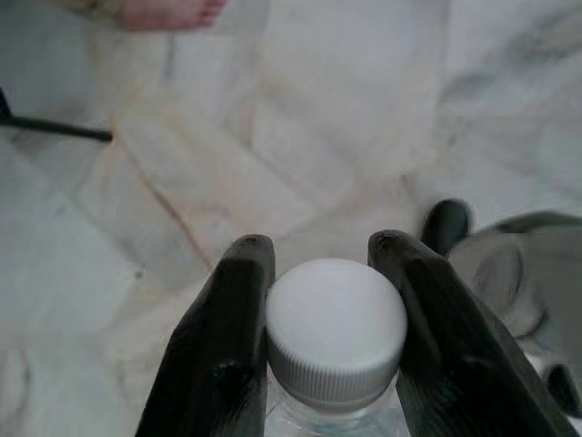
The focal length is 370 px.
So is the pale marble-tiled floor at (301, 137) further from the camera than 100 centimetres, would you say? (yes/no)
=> no
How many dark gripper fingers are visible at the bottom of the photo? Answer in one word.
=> Two
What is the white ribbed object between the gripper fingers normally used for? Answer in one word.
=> Sealing
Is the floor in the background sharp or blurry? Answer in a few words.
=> It is blurry.
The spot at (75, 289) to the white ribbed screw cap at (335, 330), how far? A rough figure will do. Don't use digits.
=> ninety centimetres
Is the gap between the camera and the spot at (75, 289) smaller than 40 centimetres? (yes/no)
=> no
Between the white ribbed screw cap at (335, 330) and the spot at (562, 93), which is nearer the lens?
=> the white ribbed screw cap at (335, 330)
